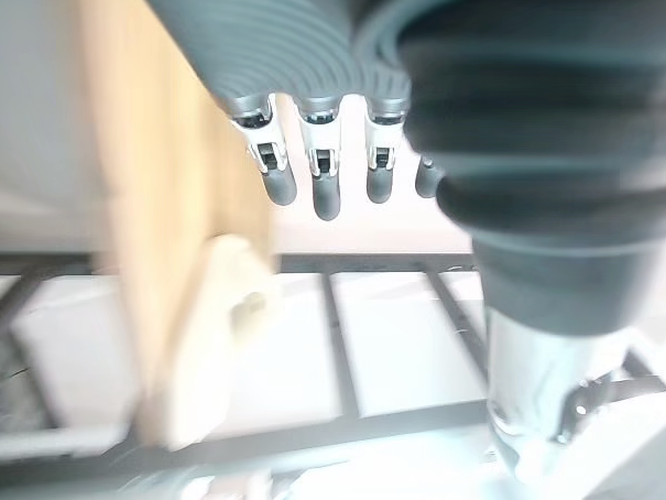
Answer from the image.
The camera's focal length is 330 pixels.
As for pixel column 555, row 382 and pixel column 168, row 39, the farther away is pixel column 168, row 39.
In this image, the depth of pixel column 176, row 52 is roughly 8 in.
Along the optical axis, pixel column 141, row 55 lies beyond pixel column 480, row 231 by 4 in.
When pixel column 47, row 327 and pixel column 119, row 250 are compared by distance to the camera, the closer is pixel column 119, row 250.
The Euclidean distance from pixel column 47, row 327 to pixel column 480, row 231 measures 17 in.
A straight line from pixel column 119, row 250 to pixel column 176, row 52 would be 5 in long.
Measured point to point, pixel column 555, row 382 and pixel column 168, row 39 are 9 in apart.
